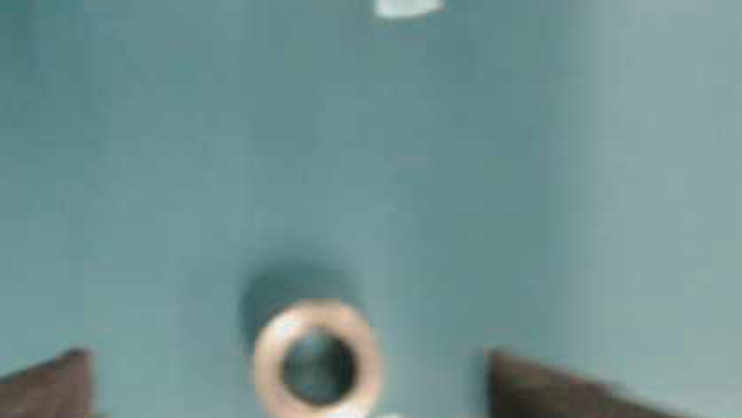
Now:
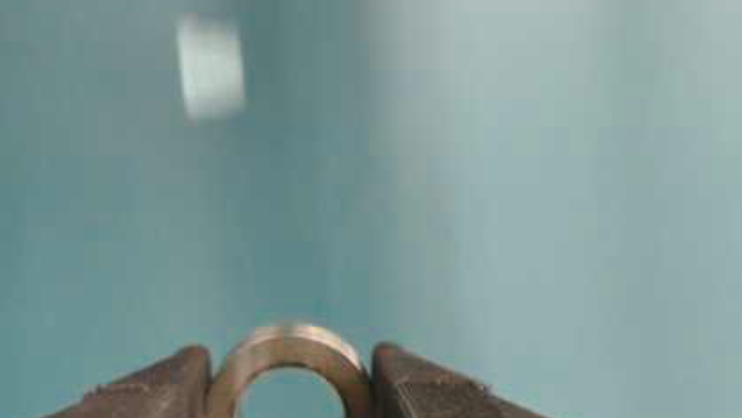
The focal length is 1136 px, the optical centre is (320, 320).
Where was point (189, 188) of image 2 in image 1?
[359, 167]
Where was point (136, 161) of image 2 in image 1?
[303, 133]
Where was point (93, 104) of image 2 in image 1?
[258, 65]
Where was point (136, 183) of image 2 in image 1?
[302, 157]
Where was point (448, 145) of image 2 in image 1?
[638, 131]
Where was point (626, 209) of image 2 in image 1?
out of view
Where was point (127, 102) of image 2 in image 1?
[295, 65]
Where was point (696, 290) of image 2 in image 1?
out of view
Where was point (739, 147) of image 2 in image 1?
out of view
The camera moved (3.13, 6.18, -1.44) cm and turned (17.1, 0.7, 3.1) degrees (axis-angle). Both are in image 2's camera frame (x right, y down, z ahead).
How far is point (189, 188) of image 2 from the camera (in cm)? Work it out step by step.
Match in image 1: (359, 167)
Lens distortion: small
Without the rotation = (359, 167) rotated by (-17.1, -0.7, -3.1) degrees = (346, 507)
Disparity in y = 507 - 188 = 319 px
Pixels from centre = 507 - 320 = 187 px
Depth = (focal length * move down - pixels from centre * move ahead) / disparity = (1136 * 6.18 - 187 * (-1.44)) / 319 = (7020.48 - (-269.28)) / 319 = 7289.76 / 319 = 22.9 cm
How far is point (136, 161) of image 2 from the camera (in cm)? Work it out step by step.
Match in image 1: (303, 133)
Lens distortion: small
Without the rotation = (303, 133) rotated by (-17.1, -0.7, -3.1) degrees = (288, 476)
Disparity in y = 476 - 161 = 315 px
Pixels from centre = 476 - 320 = 156 px
Depth = (focal length * move down - pixels from centre * move ahead) / disparity = (1136 * 6.18 - 156 * (-1.44)) / 315 = (7020.48 - (-224.64)) / 315 = 7245.12 / 315 = 23.0 cm
